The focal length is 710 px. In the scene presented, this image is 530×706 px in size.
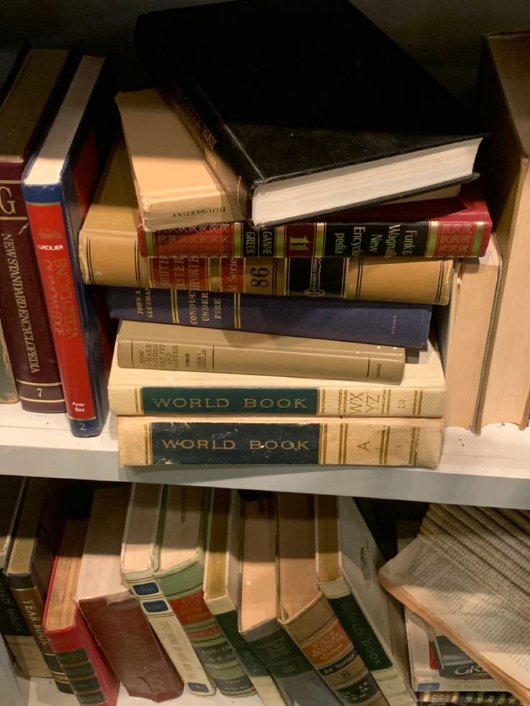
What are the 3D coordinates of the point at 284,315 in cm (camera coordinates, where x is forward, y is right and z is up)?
(55, 1, 3)

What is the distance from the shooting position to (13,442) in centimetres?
61

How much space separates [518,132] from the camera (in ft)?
1.64

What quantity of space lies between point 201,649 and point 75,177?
1.88ft

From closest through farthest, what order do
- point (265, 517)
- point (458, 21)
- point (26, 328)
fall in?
point (26, 328)
point (458, 21)
point (265, 517)

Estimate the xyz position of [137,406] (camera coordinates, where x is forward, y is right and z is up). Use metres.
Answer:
(0.56, -0.10, -0.04)

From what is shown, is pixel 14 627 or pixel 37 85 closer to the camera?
pixel 37 85

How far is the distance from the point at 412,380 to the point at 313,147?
20cm

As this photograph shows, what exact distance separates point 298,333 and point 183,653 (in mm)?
494

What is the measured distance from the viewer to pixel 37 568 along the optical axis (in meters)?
0.78

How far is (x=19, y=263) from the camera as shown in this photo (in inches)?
21.0

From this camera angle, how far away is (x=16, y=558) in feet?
2.54

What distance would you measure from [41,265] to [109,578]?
1.38 ft

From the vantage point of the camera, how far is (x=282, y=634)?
761 mm

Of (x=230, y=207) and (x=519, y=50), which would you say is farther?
(x=519, y=50)

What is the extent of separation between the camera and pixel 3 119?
1.74 feet

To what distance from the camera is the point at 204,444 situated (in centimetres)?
57

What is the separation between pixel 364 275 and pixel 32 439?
1.05 feet

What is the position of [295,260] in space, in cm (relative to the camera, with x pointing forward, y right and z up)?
(51, 2, 7)

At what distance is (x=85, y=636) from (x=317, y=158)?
2.03ft

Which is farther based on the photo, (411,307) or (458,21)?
(458,21)

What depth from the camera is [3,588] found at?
80 cm

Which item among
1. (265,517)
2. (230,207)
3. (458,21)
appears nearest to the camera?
(230,207)
